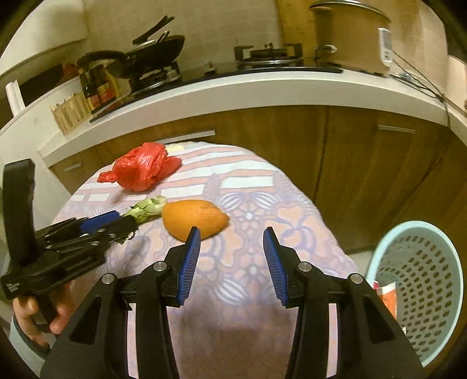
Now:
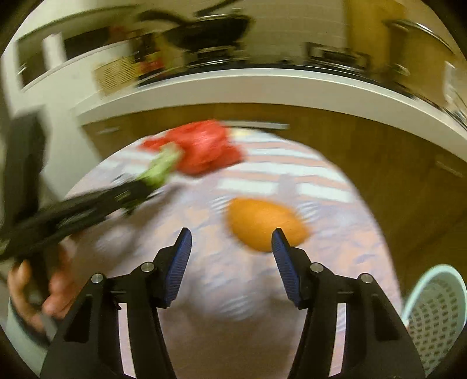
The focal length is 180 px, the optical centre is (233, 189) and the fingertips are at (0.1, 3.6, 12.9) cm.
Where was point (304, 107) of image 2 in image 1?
[226, 111]
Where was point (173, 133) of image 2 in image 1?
[122, 160]
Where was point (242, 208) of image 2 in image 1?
[170, 210]
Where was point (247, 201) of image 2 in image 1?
[174, 204]
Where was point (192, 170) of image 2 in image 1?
[139, 188]
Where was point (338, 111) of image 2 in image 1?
[262, 106]
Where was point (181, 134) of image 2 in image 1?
[129, 159]
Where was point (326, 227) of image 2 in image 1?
[246, 211]
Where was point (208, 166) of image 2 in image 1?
[151, 182]
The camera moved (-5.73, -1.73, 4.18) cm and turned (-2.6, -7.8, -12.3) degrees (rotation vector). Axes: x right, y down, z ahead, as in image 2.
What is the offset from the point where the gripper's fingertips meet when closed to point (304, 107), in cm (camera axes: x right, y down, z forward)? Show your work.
Same point in image 1: (226, 111)
Lens distortion: too large to triangulate
Estimated depth ≈ 26.3 cm
Right of the camera ≈ 11.9 cm
Down from the camera ≈ -13.9 cm
Offset = (right, down, depth) − fingertips = (11.9, -13.9, 26.3) − (0.1, 3.6, 12.9) = (11.8, -17.5, 13.4) cm
Between the fingers? no
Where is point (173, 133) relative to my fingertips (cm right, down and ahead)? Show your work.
Same point in image 1: (122, 160)
Lens distortion: too large to triangulate
Estimated depth ≈ 21.8 cm
Right of the camera ≈ -7.9 cm
Down from the camera ≈ -7.3 cm
Offset = (right, down, depth) − fingertips = (-7.9, -7.3, 21.8) − (0.1, 3.6, 12.9) = (-8.0, -10.9, 8.9) cm
Between the fingers? no
